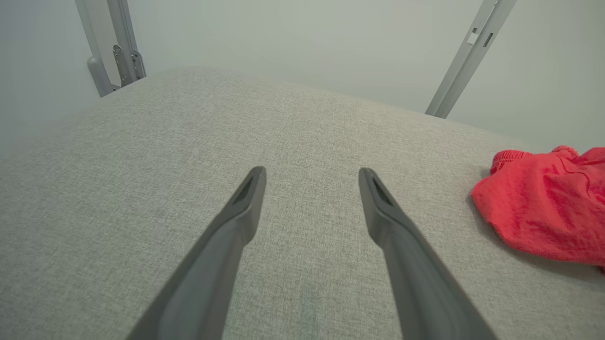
The distance from the camera to point [501, 68] is 23.7 inches.
Relative to the camera, the garment @ [543, 208] is deeper than point [385, 295] by 1.2 inches.
The camera is separated from point [460, 75] by 25.0 inches.
